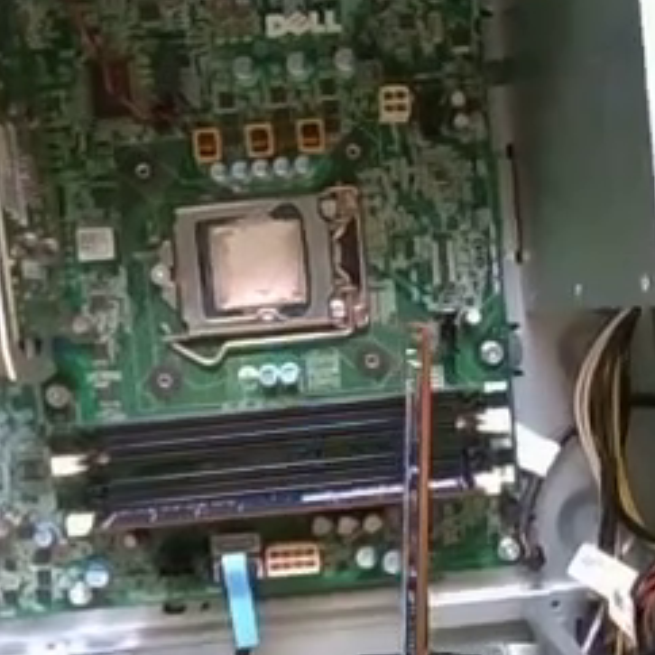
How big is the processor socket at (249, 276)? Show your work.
Actual size ≈ 7.2 cm
Opposite edges: (163, 288), (364, 261)
Apparent size = sqrt((364 - 163)^2 + (288 - 261)^2) = 203 px
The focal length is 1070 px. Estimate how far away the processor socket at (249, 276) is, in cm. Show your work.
Distance = focal length * actual size / apparent size = 1070 * 7.2 / 203 = 38.0 cm
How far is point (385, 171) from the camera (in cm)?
38.3
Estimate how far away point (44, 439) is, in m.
0.386
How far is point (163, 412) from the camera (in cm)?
38.7
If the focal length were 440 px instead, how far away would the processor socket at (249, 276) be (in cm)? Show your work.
Distance = focal length * actual size / apparent size = 440 * 7.2 / 203 = 15.6 cm
